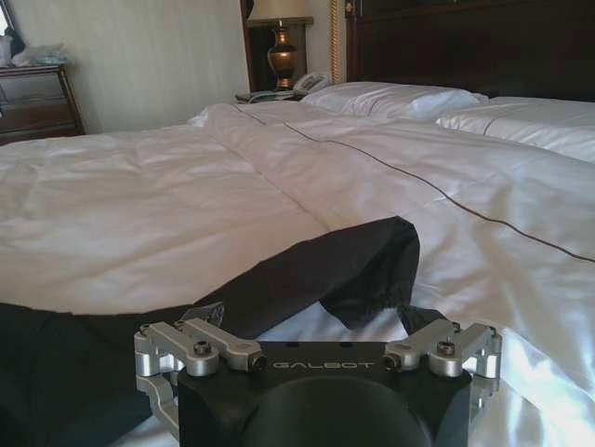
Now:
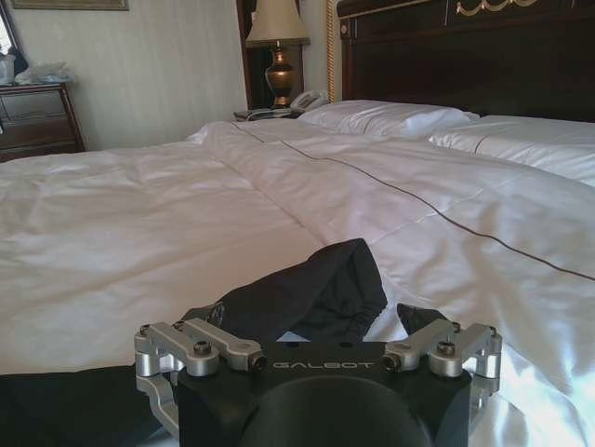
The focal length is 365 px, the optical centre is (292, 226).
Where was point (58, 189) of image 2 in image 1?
[56, 173]
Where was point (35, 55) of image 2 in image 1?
[32, 36]
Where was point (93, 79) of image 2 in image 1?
[92, 61]
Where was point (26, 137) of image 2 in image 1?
[25, 120]
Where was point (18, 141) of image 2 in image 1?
[17, 124]
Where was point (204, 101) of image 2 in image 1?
[206, 83]
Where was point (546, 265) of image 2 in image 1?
[561, 252]
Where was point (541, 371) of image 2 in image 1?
[558, 364]
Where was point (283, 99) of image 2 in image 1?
[285, 81]
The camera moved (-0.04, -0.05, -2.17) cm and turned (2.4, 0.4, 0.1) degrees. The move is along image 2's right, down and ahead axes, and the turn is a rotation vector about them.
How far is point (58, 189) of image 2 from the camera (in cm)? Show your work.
In image 1: (56, 173)
Lens distortion: small
Corrected for the turn = (56, 173) rotated by (-2.4, -0.4, -0.1) degrees = (54, 189)
Parallax in x = 54 − 58 = -4 px, too small to triangulate
Estimated depth ≈ 107.3 cm
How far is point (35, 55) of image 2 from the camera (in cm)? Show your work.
In image 1: (32, 36)
Lens distortion: small
Corrected for the turn = (32, 36) rotated by (-2.4, -0.4, -0.1) degrees = (33, 55)
Parallax in x = 33 − 35 = -2 px, too small to triangulate
Estimated depth ≈ 286.1 cm
